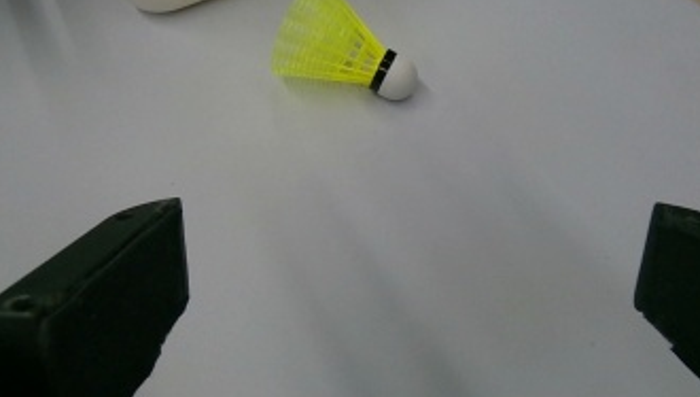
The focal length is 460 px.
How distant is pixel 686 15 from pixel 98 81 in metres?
0.402

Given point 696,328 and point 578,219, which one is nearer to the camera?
point 696,328

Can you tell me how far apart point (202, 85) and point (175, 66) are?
0.026 meters

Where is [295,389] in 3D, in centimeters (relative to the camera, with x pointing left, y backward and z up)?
(2.3, -20.2, -8.2)

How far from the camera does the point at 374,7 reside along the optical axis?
1.053ft

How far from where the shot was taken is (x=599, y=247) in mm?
227

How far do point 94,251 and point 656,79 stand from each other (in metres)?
0.328

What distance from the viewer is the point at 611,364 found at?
201 mm

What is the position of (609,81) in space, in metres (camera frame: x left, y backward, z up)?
(-0.164, -0.281, 0.074)

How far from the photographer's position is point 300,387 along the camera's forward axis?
0.664 feet

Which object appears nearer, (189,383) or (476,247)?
(189,383)

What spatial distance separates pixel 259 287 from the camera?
22.4 centimetres

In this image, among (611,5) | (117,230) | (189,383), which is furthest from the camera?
(611,5)

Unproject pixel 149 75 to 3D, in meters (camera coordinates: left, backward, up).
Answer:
(0.128, -0.294, 0.079)

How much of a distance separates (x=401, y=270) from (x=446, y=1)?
0.207 meters

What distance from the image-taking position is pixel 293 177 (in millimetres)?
254

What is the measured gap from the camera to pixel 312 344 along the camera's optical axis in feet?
0.691

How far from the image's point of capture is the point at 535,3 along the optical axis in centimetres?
32.0

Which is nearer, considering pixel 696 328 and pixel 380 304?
pixel 696 328

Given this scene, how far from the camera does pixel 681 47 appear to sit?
11.64 inches

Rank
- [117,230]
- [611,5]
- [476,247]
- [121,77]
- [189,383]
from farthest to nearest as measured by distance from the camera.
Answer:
[611,5], [121,77], [476,247], [189,383], [117,230]

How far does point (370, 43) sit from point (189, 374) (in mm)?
193

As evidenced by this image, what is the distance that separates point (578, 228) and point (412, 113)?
111 millimetres
